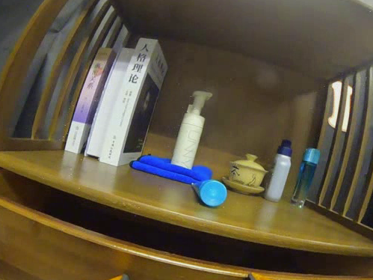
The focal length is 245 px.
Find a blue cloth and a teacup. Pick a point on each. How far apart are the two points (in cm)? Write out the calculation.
Blue cloth: at (169, 168), depth ≈ 42.4 cm
Teacup: at (246, 174), depth ≈ 45.6 cm
Gap across the image ≈ 14.2 cm
Depth gap = 45.6 - 42.4 = 3.2 cm
Distance = sqrt(gap across the image^2 + depth gap^2) = sqrt(14.2^2 + 3.2^2) = 14.6 cm
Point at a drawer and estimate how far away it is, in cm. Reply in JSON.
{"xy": [55, 256], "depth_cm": 14.3}
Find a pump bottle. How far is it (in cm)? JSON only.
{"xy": [190, 131], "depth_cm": 46.0}
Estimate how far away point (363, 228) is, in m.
0.296
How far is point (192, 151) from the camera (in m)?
0.470
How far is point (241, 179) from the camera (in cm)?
46.0
